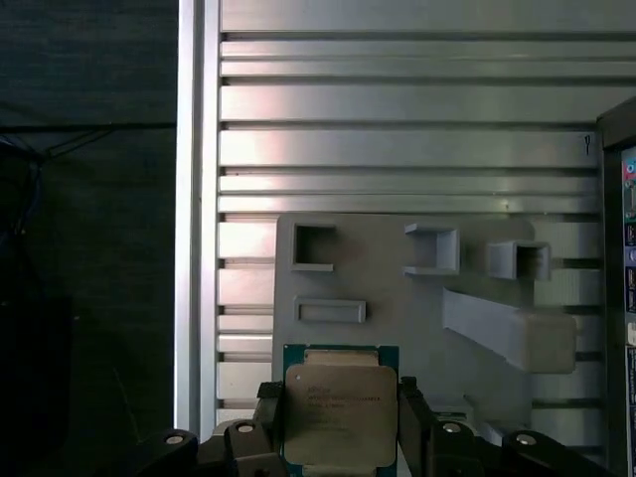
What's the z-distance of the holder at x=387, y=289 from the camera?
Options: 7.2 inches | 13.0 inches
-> 13.0 inches
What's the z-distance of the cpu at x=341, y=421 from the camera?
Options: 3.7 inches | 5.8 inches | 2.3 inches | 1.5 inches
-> 5.8 inches
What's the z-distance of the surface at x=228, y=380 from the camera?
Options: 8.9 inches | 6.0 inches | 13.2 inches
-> 13.2 inches
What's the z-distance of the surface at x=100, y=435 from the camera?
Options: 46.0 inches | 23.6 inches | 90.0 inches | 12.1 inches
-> 46.0 inches
